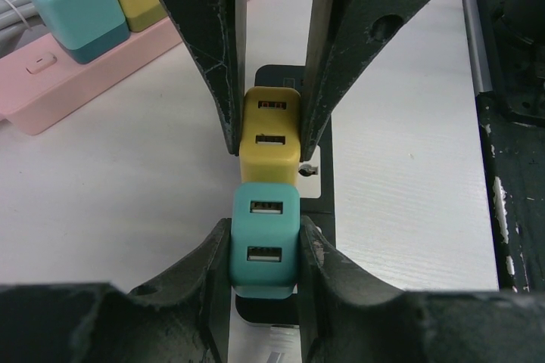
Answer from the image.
Prompt: The teal plug located at [266, 218] is the target. Does the adapter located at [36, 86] need to go farther from the camera or closer to it to reach it? Answer with one word.
Response: closer

Prompt: Quick check: is the adapter left or right of the hand in the frame?
Response: left

Prompt: From the camera's view, to reach the adapter, which way must the yellow plug located at [270, 141] travel horizontally?
Response: left

Prompt: The adapter is fixed in place; which horizontal direction should the teal plug located at [266, 218] be shifted to reach it?
Response: left

Prompt: Image-space vertical direction of the teal plug located at [266, 218] relative to the adapter: up or down?
Response: down

Prompt: In this photo, would you say the yellow plug located at [270, 141] is down or up from the teal plug located at [266, 218]?
Response: up

